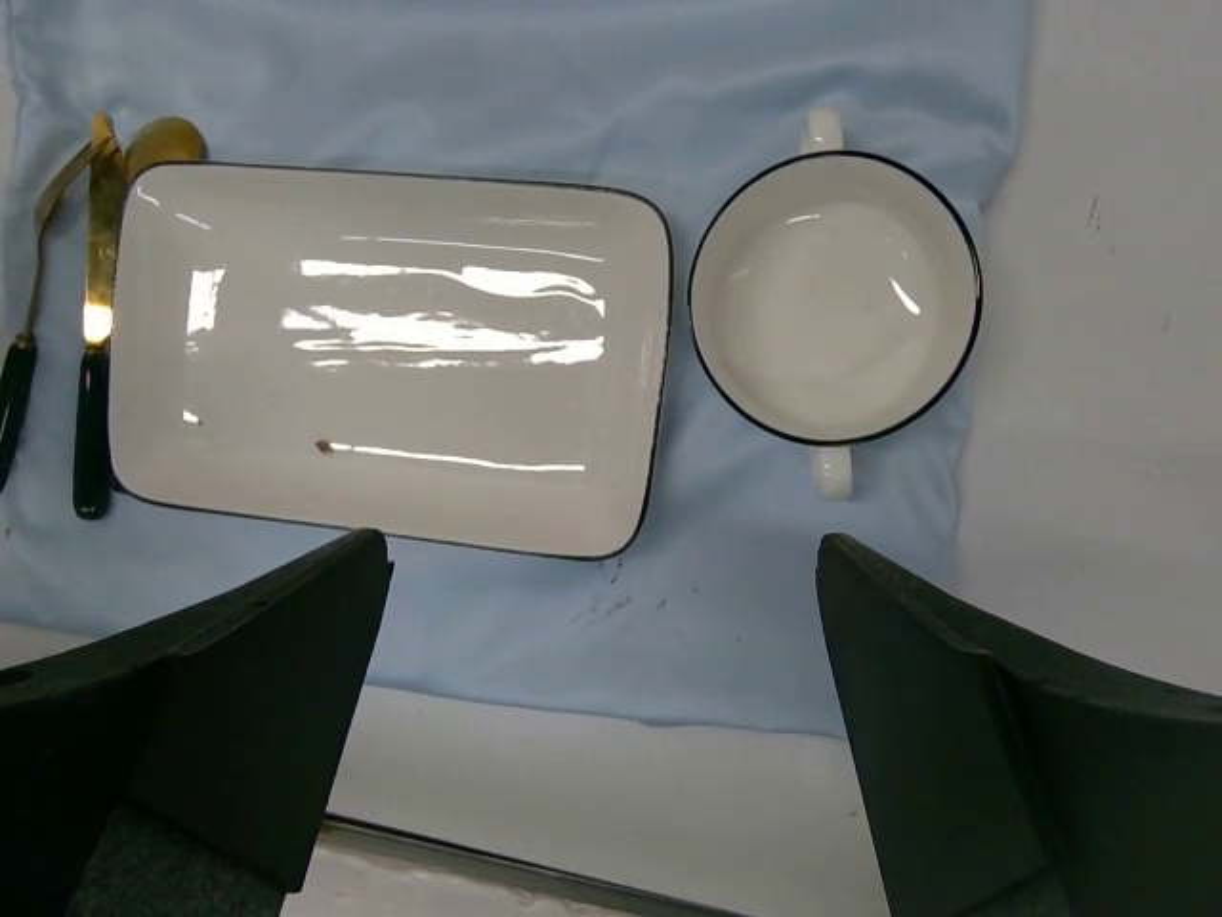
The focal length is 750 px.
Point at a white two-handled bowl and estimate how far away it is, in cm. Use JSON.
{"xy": [835, 297], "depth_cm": 31.1}
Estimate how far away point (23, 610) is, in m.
0.38
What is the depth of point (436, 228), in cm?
32.2
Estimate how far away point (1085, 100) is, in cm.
30.6
